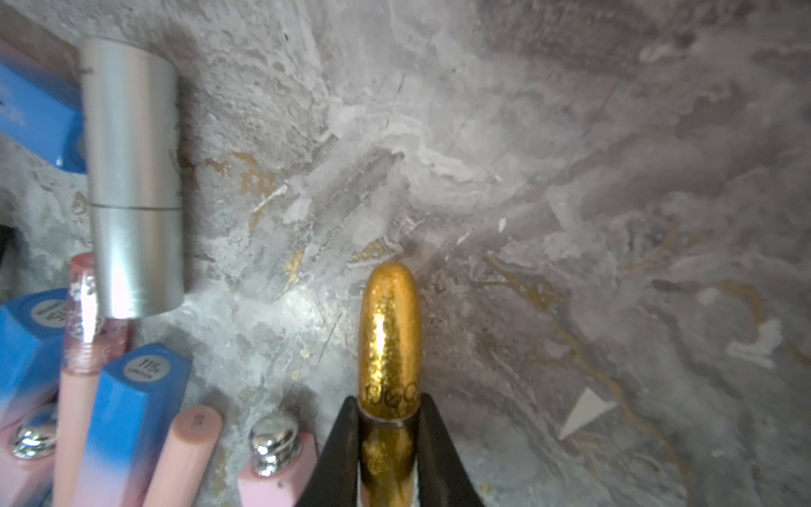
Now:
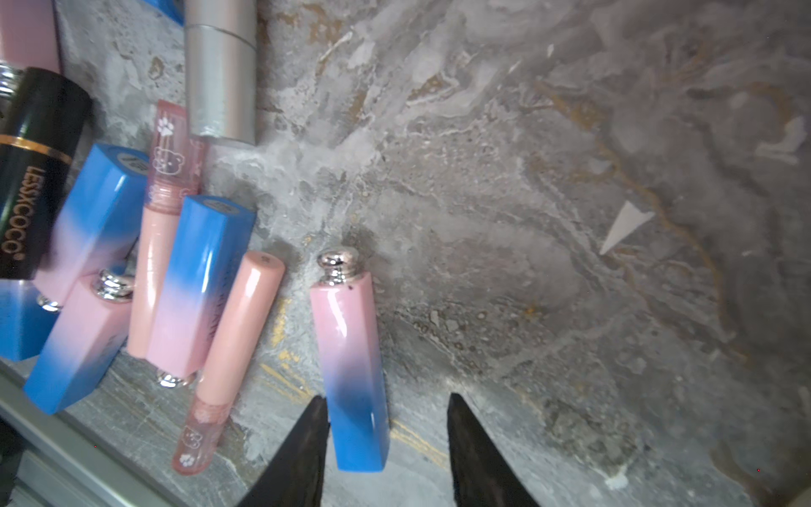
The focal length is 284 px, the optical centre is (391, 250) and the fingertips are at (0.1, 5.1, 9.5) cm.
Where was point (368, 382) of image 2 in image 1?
out of view
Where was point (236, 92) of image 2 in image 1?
[154, 263]
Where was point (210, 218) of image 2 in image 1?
[129, 397]
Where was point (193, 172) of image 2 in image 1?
[117, 324]
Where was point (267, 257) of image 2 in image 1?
[202, 414]
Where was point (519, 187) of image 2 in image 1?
[470, 363]
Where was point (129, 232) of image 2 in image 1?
[51, 380]
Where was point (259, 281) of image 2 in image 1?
[185, 460]
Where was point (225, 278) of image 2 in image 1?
[153, 446]
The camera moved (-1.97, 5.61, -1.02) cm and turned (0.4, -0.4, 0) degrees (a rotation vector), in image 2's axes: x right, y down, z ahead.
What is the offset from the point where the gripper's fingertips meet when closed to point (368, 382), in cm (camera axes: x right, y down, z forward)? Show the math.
In image 1: out of view, so can't triangulate
Depth by eye ≈ 10.4 cm
Right of the camera ≈ -0.8 cm
Down from the camera ≈ 4.5 cm
Offset = (right, down, depth) − fingertips = (-0.8, 4.5, 10.4) − (0.1, 5.1, 9.5) = (-0.9, -0.6, 0.9) cm
Between the fingers? maybe
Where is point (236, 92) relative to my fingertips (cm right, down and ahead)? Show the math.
In image 1: (154, 263)
Lens distortion: small
With the camera's turn undone = (154, 263) rotated by (-0.4, 0.4, 0) degrees = (157, 265)
Shift in y = 265 − 92 = 173 px
Pixels from centre = 265 − 250 = 15 px
Depth = (focal length × move down − pixels from centre × move ahead) ÷ shift = (284 × 5.61 − 15 × (-1.02)) ÷ 173 = (1593.24 − (-15.3)) ÷ 173 = 1608.54 ÷ 173 = 9.3 cm
Right of the camera ≈ -5.0 cm
Down from the camera ≈ -4.8 cm
Offset = (right, down, depth) − fingertips = (-5.0, -4.8, 9.3) − (0.1, 5.1, 9.5) = (-5.1, -9.9, -0.2) cm
Between the fingers? no
